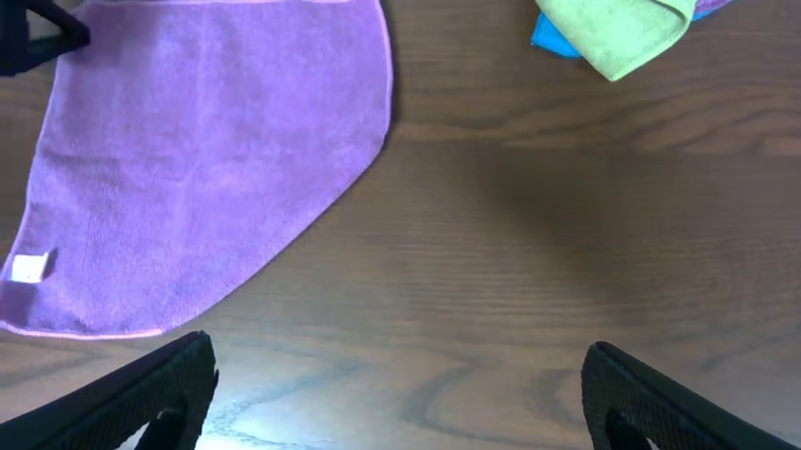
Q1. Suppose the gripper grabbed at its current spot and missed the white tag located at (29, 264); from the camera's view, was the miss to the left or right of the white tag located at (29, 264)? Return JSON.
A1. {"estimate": "right"}

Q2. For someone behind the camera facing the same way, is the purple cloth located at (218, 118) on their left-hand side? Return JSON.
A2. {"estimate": "yes"}

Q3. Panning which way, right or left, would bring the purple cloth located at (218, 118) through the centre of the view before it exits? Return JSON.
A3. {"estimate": "left"}

